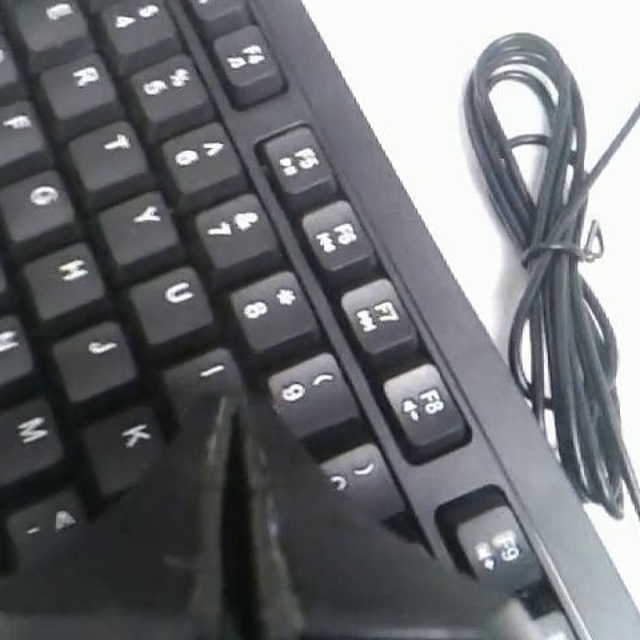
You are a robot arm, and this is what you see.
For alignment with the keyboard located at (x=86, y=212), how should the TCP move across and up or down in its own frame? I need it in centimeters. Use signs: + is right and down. [-3.1, -4.0]
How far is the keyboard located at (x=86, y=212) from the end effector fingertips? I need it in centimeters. 6.5
